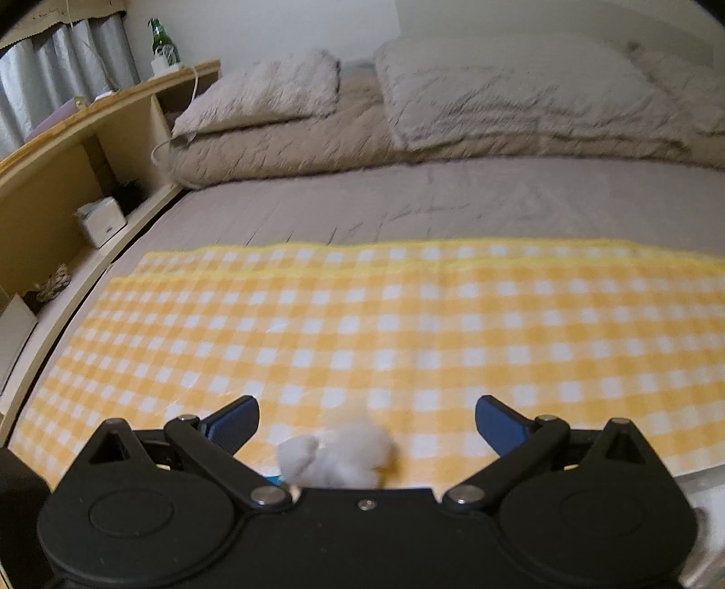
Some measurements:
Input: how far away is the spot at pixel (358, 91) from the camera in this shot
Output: 61.1 centimeters
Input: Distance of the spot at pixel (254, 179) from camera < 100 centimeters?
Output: yes
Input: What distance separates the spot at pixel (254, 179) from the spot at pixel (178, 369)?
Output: 47.9 centimeters
